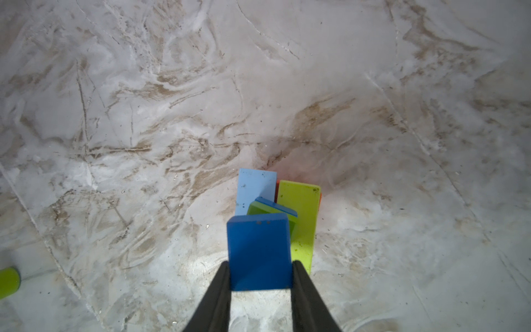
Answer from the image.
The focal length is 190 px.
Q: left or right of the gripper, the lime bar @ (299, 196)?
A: right
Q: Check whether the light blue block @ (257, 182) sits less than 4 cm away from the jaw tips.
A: no
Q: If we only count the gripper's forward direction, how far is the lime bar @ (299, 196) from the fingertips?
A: 4.8 cm
